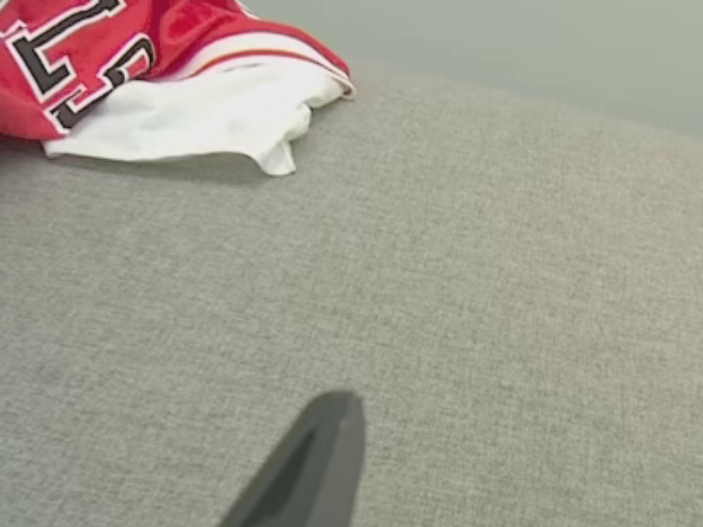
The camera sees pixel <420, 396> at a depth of 25.1 cm.
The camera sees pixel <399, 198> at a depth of 34.3 cm.
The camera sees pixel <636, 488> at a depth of 22.7 cm.
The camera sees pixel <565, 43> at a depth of 72.6 cm.
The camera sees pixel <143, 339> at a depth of 26.3 cm.
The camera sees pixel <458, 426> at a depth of 24.3 cm.
